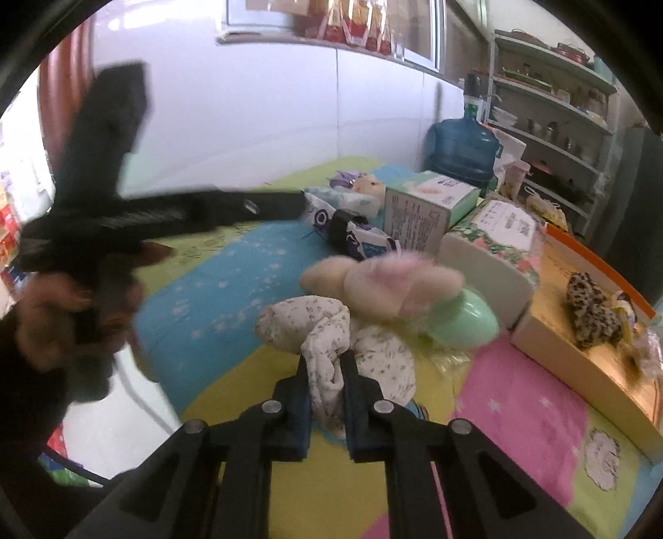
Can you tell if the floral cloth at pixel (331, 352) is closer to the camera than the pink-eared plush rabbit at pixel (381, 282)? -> yes
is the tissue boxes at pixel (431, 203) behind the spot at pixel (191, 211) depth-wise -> yes
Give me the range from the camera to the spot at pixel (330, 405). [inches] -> 3.6 inches
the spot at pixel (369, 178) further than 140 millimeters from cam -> yes
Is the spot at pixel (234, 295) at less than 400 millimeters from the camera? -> yes
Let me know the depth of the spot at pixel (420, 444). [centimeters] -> 5.8 centimeters
